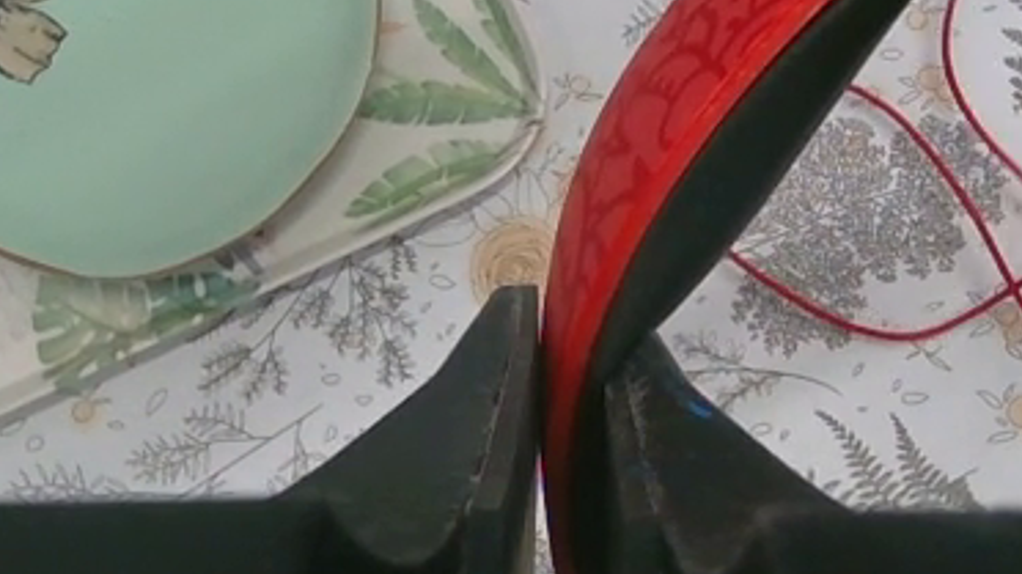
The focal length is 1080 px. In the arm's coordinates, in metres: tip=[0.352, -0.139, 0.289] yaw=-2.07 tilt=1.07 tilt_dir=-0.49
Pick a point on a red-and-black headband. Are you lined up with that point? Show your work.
Red-and-black headband: pixel (762, 39)
Spot straight below the gripper: (570, 315)
Gap right in the image ≈ 0.019 m
Gap up in the image ≈ 0.022 m
Image right, in the arm's axes = (cos(yaw), sin(yaw)) = (cos(-2.07), sin(-2.07)) = (-0.479, -0.878)
Image up, in the arm's axes = (-sin(yaw), cos(yaw)) = (0.878, -0.479)
Move = gap right × image right + gap up × image up = 0.019 × (-0.479, -0.878) + 0.022 × (0.878, -0.479) = (0.010, -0.027) m
Goal = tip + move = (0.352, -0.139) + (0.010, -0.027) = (0.362, -0.166) m
Length of the move = √(0.010² + (-0.027)²) = 0.029 m
Lined up (within 0.02 m)? 0.029 ≥ 0.02, so no
